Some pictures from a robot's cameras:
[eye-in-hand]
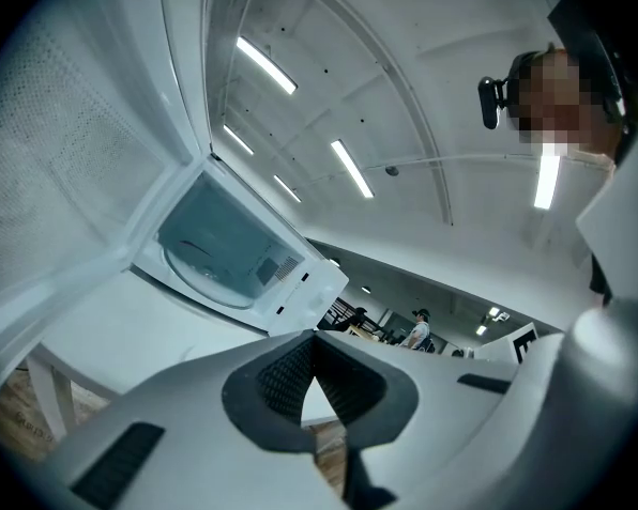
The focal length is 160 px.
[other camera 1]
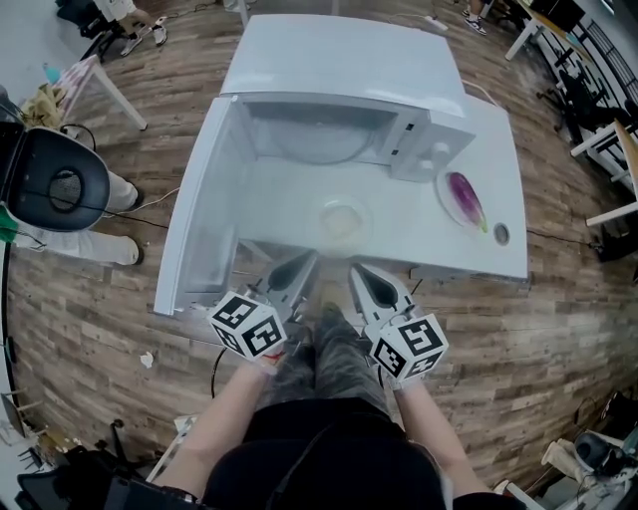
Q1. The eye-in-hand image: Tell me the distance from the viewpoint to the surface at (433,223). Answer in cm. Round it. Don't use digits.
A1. two hundred eighty-nine centimetres

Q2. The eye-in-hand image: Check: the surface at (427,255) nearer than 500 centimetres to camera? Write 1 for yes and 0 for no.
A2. 1

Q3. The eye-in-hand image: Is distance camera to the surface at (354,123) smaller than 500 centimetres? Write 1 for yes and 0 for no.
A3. 1

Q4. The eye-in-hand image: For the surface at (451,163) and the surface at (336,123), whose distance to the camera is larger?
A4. the surface at (336,123)

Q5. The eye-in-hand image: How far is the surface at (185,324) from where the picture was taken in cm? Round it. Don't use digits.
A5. twenty-one centimetres

